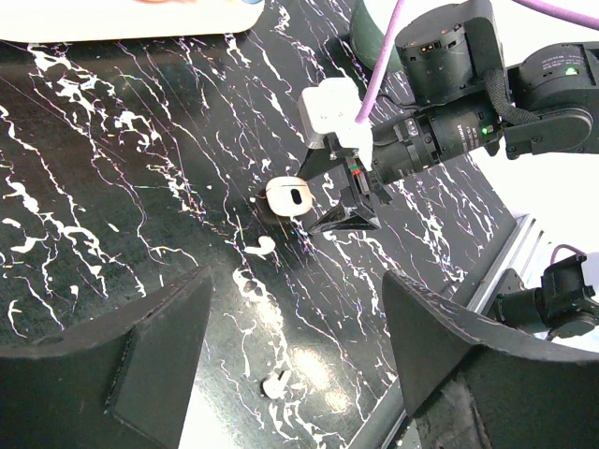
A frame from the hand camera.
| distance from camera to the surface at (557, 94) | 10.2 in |
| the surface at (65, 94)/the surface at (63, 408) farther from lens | The surface at (65, 94) |
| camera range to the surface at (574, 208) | 28.4 in |
